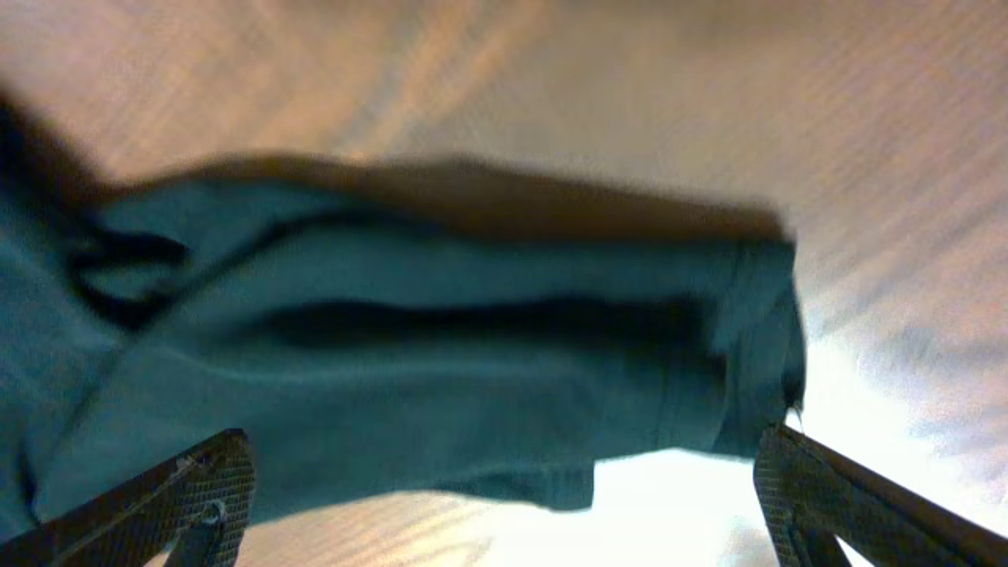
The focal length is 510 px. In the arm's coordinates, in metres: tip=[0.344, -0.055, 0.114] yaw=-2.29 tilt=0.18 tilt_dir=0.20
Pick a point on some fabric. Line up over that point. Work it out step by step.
Fabric: pixel (421, 359)
Spot straight below the gripper: (543, 273)
Offset right in the picture ≈ -0.050 m
Offset up in the picture ≈ -0.037 m
Picture right, in the arm's axes = (cos(yaw), sin(yaw)) = (cos(-2.29), sin(-2.29)) = (-0.659, -0.752)
Picture up, in the arm's axes = (-sin(yaw), cos(yaw)) = (0.752, -0.659)
Move = offset right * picture right + offset up * picture up = -0.050 * (-0.659, -0.752) + (-0.037) * (0.752, -0.659) = (0.005, 0.062) m
New position = tip + move = (0.344, -0.055) + (0.005, 0.062) = (0.349, 0.007) m
Length of the move = sqrt(0.005^2 + 0.062^2) = 0.062 m
Lined up before the move (within 0.02 m)? 0.062 >= 0.02, so no
